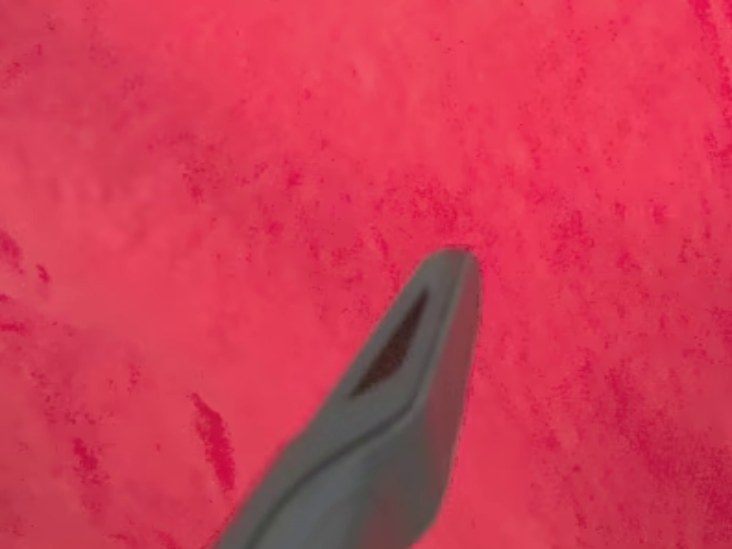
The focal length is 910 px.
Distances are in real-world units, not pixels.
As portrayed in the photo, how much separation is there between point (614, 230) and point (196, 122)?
3.69 inches

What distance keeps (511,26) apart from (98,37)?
0.302ft

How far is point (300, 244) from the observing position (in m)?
0.207

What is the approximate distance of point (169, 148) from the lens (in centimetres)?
21.2

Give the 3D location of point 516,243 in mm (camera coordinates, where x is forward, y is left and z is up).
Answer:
(193, -32, 7)

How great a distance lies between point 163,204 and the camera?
0.209 metres

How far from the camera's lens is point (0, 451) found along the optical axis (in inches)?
10.05

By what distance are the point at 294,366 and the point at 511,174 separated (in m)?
0.061

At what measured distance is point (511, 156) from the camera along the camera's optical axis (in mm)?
192

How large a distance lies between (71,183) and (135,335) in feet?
0.113

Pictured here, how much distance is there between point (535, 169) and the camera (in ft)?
0.624

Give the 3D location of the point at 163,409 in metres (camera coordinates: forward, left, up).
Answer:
(0.231, 0.044, -0.031)

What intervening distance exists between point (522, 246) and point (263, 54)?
0.072m

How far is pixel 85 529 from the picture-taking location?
9.72 inches

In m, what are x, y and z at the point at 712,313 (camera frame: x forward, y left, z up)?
(0.176, -0.070, -0.009)

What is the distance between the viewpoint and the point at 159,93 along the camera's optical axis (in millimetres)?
215

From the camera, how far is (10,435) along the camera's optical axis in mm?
253
